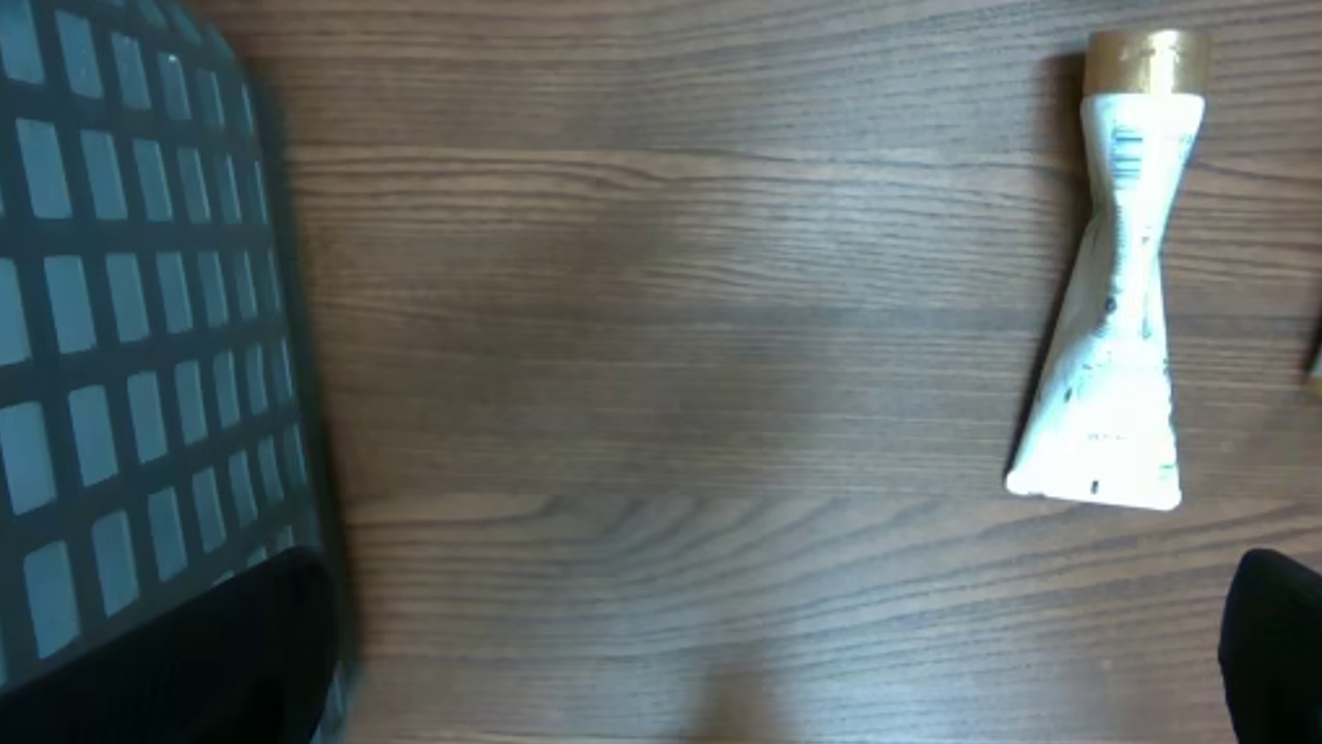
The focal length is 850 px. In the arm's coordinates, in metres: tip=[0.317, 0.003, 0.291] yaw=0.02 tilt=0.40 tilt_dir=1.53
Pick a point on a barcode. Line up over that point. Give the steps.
Barcode: pixel (1122, 139)
Spot straight below the gripper: (746, 335)
Error right in the image: about 0.149 m
Error up in the image: about 0.086 m
Image right, in the arm's axes = (cos(yaw), sin(yaw)) = (cos(0.02), sin(0.02)) = (1.000, 0.020)
Image up, in the arm's axes = (-sin(yaw), cos(yaw)) = (-0.020, 1.000)
Move = error right * image right + error up * image up = 0.149 * (1.000, 0.020) + 0.086 * (-0.020, 1.000) = (0.147, 0.089) m
New position = tip + move = (0.317, 0.003) + (0.147, 0.089) = (0.464, 0.092) m
Length of the move = sqrt(0.147^2 + 0.089^2) = 0.172 m
Already lined up (within 0.02 m)? 0.172 >= 0.02, so no
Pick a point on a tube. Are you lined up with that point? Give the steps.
Tube: pixel (1094, 448)
Spot straight below the gripper: (746, 335)
Error right in the image: about 0.155 m
Error up in the image: about -0.047 m
Image right, in the arm's axes = (cos(yaw), sin(yaw)) = (cos(0.02), sin(0.02)) = (1.000, 0.020)
Image up, in the arm's axes = (-sin(yaw), cos(yaw)) = (-0.020, 1.000)
Move = error right * image right + error up * image up = 0.155 * (1.000, 0.020) + (-0.047) * (-0.020, 1.000) = (0.156, -0.044) m
New position = tip + move = (0.317, 0.003) + (0.156, -0.044) = (0.473, -0.041) m
Length of the move = sqrt(0.156^2 + (-0.044)^2) = 0.162 m
Lined up (within 0.02 m)? 0.162 >= 0.02, so no
